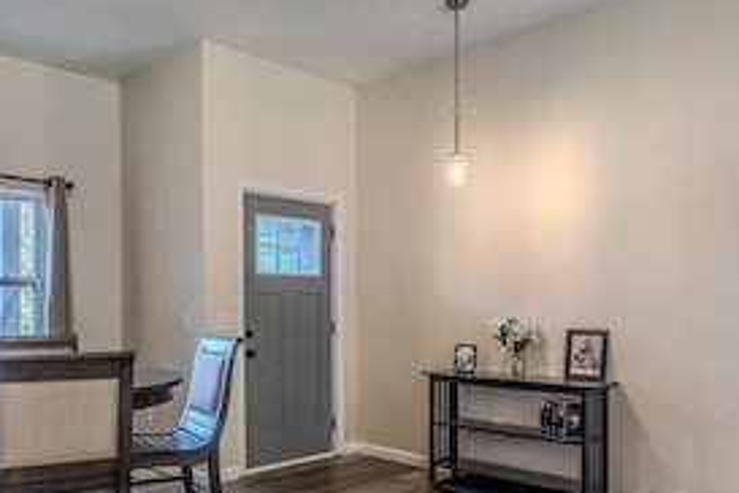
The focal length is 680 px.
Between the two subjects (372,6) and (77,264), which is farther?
(77,264)

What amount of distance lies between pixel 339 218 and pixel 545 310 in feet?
5.92

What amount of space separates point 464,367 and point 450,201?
118 centimetres

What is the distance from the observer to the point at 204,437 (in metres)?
2.99

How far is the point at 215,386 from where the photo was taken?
10.2 ft

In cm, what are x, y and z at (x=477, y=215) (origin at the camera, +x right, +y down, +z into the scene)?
(72, -18, 477)

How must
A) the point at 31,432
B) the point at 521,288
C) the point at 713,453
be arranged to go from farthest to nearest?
1. the point at 521,288
2. the point at 713,453
3. the point at 31,432

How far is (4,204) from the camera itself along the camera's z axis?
15.4 ft

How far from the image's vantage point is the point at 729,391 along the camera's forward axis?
364 centimetres

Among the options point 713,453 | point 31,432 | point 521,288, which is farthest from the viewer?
point 521,288

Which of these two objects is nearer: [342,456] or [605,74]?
[605,74]

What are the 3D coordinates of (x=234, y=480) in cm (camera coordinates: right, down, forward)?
(-92, 160, 437)

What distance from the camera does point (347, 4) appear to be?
13.4 ft

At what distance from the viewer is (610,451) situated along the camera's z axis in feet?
13.1

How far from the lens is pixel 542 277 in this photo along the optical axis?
174 inches

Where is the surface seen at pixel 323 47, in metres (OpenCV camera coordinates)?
(-0.34, -1.32, 4.75)

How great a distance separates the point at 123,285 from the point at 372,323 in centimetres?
196

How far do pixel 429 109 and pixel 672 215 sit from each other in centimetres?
192

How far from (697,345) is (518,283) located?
1.14 metres

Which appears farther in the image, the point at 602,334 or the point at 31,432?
the point at 602,334

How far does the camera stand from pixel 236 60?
4767 millimetres

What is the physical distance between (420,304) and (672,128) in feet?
6.62

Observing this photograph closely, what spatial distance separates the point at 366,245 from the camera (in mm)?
5432
